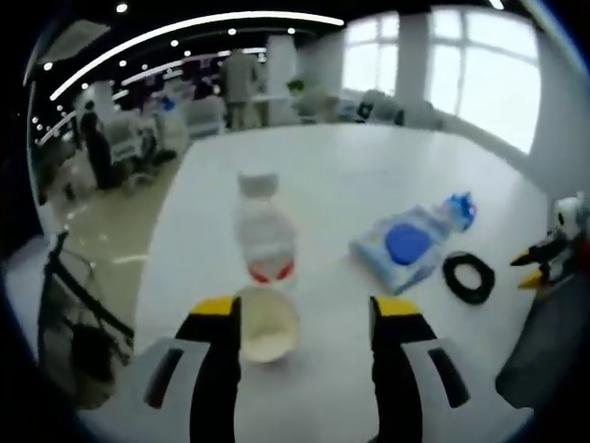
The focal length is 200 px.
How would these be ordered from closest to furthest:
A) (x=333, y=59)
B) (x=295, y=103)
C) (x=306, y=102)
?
(x=306, y=102) < (x=295, y=103) < (x=333, y=59)

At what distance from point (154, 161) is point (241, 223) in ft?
10.629

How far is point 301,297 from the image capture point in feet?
0.792

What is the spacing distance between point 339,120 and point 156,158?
9.547 ft

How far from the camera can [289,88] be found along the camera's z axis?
2875 millimetres

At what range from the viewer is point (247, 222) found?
0.487 feet

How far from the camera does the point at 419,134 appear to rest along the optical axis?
3.401 feet

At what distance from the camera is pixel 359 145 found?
2.383ft

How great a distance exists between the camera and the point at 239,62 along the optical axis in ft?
5.583

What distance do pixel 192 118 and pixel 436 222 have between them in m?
2.507

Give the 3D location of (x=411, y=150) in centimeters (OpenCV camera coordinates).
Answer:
(51.5, -31.3, 73.1)

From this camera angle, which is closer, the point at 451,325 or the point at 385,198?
the point at 451,325

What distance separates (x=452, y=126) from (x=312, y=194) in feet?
8.607

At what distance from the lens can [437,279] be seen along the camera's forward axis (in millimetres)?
243

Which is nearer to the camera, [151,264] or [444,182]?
[151,264]

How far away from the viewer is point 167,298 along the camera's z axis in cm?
22.6

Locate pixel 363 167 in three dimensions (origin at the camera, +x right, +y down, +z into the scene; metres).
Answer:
(0.204, -0.160, 0.550)
